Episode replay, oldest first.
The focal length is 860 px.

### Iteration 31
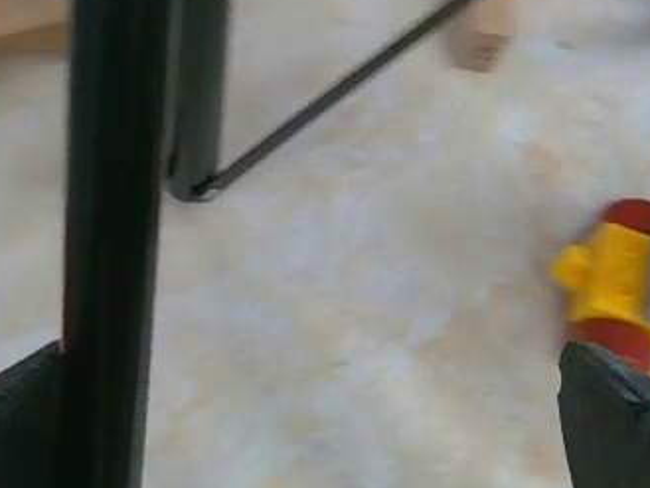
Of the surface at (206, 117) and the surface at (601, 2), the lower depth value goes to the surface at (206, 117).
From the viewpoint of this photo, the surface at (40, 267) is 0.284 m away.

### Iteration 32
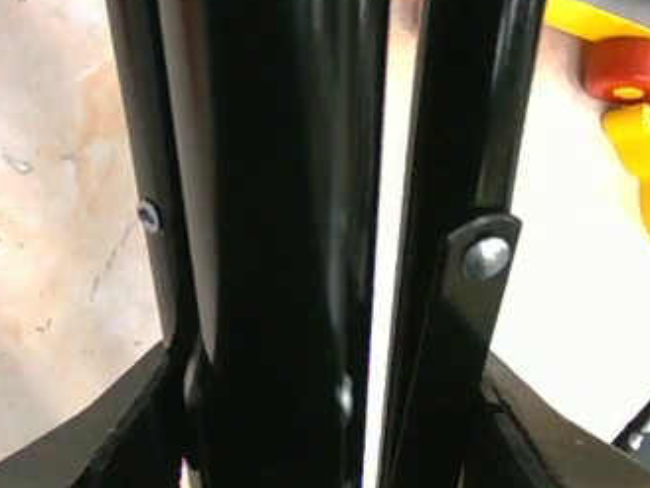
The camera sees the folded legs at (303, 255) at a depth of 0.089 m.
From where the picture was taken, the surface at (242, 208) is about 0.086 m away.
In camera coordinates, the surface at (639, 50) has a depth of 0.264 m.
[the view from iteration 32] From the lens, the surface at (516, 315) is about 0.267 m away.
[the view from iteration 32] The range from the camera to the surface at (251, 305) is 0.093 m.
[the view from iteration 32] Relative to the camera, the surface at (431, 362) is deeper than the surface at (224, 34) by 0.035 m.
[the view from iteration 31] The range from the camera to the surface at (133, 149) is 0.100 m.
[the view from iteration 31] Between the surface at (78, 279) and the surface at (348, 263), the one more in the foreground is the surface at (78, 279).
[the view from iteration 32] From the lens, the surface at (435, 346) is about 0.110 m away.
